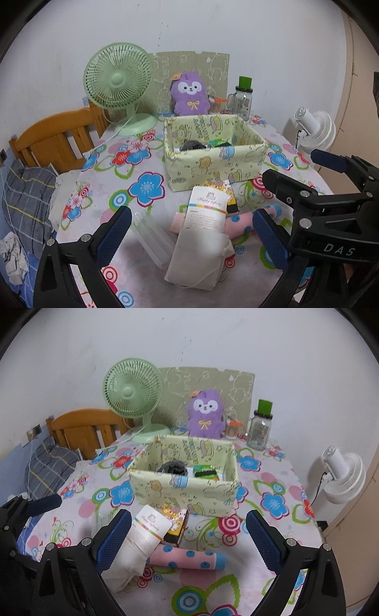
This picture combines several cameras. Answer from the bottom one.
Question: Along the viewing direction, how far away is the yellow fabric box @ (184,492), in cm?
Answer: 24.8 centimetres

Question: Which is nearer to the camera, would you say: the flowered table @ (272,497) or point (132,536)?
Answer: point (132,536)

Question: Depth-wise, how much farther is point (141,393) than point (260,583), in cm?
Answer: 22.7 centimetres

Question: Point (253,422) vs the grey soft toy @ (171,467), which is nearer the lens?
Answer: the grey soft toy @ (171,467)

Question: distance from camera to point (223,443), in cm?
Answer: 34.2 centimetres

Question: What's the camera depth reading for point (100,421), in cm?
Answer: 69.6 centimetres

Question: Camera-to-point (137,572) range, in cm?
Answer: 16.7 centimetres

